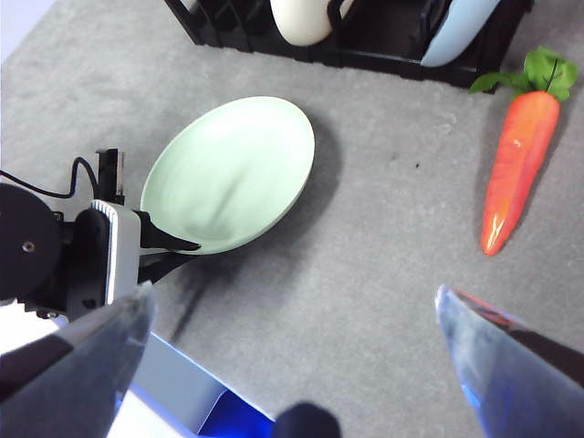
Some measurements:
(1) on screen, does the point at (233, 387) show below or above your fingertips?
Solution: The point at (233, 387) appears below the fingertips in the image.
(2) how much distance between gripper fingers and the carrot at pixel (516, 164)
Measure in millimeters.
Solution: Measured from the fingertips, the carrot at pixel (516, 164) is 263 millimeters away.
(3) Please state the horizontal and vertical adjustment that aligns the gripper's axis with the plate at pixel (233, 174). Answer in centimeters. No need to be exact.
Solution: The sideways and vertical offset from the gripper's axis to the plate at pixel (233, 174) is 7 centimeters left and 5 centimeters down.
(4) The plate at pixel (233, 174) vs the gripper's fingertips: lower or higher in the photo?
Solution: The plate at pixel (233, 174) is higher in the photo.
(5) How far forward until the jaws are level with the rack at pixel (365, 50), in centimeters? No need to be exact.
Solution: The remaining forward travel before the fingers are even with the rack at pixel (365, 50) is 36 centimeters.
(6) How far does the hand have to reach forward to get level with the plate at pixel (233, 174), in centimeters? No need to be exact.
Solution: Along the tool axis, the plate at pixel (233, 174) sits beyond the tool tip by 32 centimeters.
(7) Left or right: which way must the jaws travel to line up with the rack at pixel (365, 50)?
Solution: Relative to the gripper, the rack at pixel (365, 50) is on the right.
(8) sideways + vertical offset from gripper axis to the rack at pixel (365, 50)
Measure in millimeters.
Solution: To line the gripper up with the rack at pixel (365, 50) in its own frame, it should move 71 millimeters right and 79 millimeters up.
